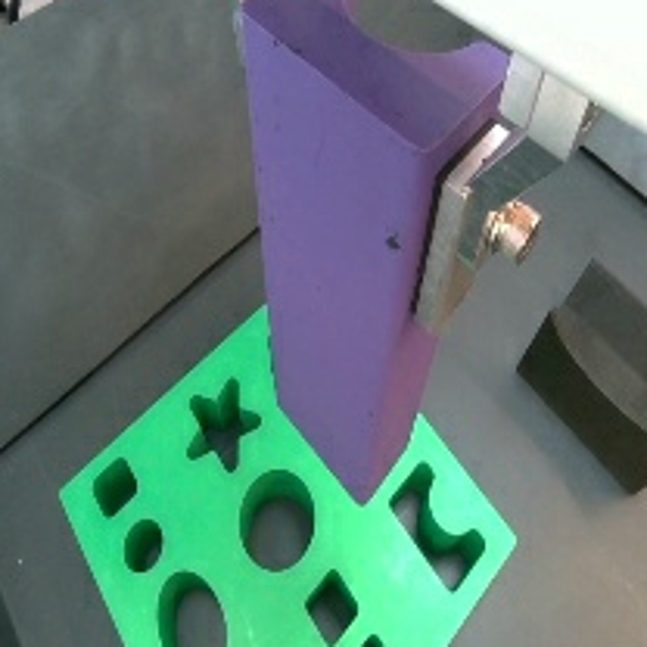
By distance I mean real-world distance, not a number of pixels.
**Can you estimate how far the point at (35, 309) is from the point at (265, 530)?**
23 cm

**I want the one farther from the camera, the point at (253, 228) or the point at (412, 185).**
The point at (253, 228)

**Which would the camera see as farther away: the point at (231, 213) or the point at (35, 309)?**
The point at (231, 213)

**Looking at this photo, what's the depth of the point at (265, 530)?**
37 cm

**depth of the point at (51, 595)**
35 cm

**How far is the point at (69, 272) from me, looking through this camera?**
40 cm

